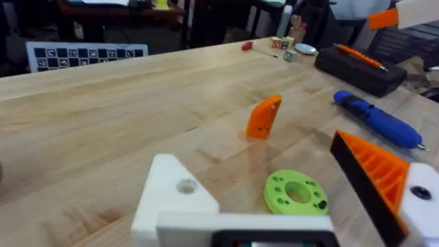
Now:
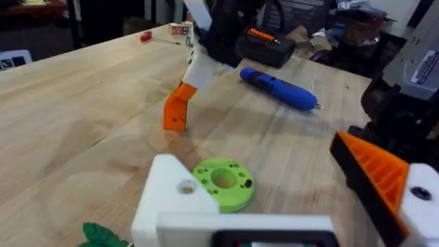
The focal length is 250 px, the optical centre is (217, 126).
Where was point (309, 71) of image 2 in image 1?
[418, 107]
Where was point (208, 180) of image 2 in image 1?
[281, 190]
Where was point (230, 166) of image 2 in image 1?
[307, 182]
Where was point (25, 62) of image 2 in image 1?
[142, 55]
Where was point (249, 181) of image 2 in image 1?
[324, 203]
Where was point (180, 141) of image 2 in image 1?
[260, 147]
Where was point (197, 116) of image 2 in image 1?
[281, 127]
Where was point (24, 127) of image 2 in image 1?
[139, 105]
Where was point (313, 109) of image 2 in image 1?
[414, 149]
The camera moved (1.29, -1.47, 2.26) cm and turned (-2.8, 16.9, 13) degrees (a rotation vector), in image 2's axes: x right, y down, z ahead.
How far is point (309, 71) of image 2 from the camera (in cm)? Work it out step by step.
Match in image 1: (418, 107)
Lens distortion: small
With the camera's turn undone = (418, 107) rotated by (2.8, -16.9, -13) degrees = (310, 68)
Parallax in y = 68 - 71 = -3 px, too small to triangulate
Estimated depth ≈ 82.8 cm
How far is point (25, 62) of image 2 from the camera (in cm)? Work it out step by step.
Match in image 1: (142, 55)
Lens distortion: small
With the camera's turn undone = (142, 55) rotated by (2.8, -16.9, -13) degrees = (30, 60)
Parallax in x = 30 - 25 = 5 px, too small to triangulate
Estimated depth ≈ 130.7 cm
